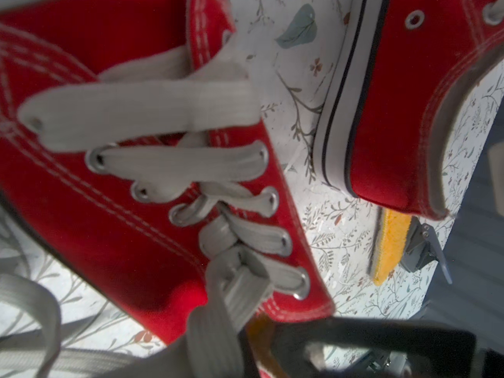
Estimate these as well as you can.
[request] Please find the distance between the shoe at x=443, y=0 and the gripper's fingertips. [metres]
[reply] My estimate: 0.171 metres.
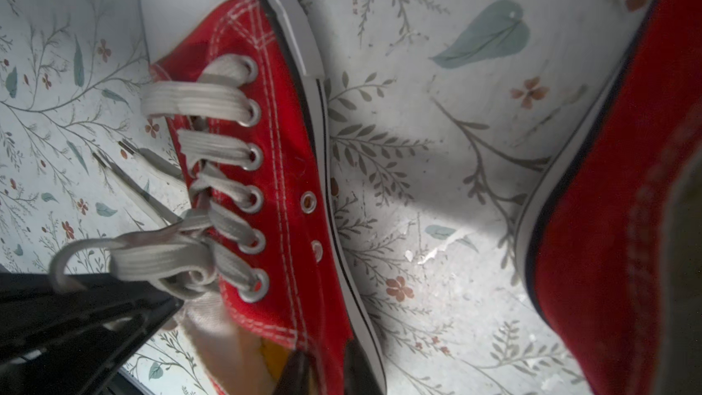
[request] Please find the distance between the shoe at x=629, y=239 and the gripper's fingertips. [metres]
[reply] My estimate: 0.084 metres.
